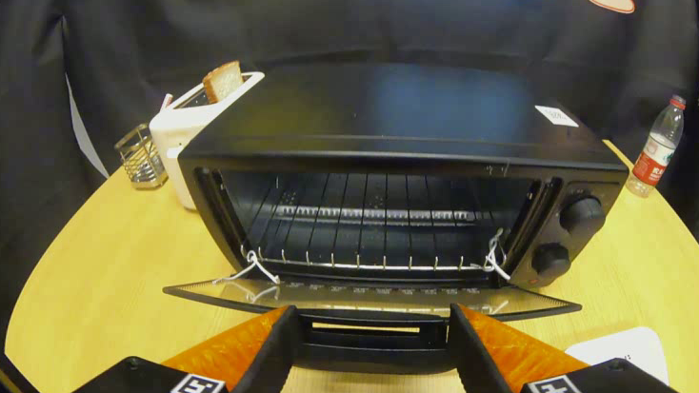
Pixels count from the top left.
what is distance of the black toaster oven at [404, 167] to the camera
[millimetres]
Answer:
177 millimetres or so.
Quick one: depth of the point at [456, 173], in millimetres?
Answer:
About 175 millimetres.
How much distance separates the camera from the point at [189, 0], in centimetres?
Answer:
46.0 centimetres, roughly.
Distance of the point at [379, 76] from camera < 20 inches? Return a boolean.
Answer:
true
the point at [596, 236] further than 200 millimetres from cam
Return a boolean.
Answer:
true
